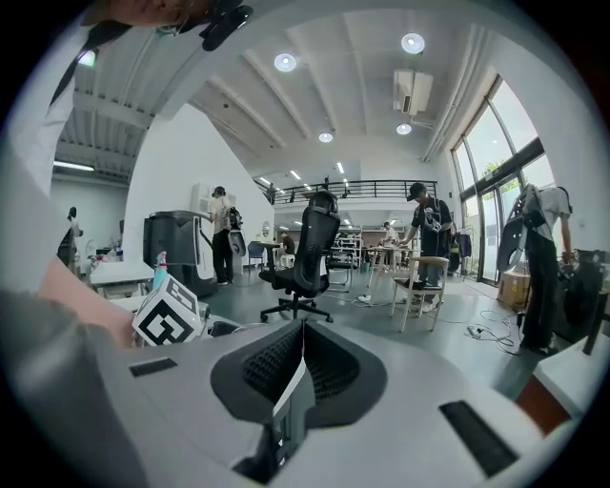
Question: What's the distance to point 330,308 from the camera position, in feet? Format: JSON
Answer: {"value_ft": 5.3}

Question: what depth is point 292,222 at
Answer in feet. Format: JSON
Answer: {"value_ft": 26.5}

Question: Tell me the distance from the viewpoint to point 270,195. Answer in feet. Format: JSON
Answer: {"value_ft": 24.7}

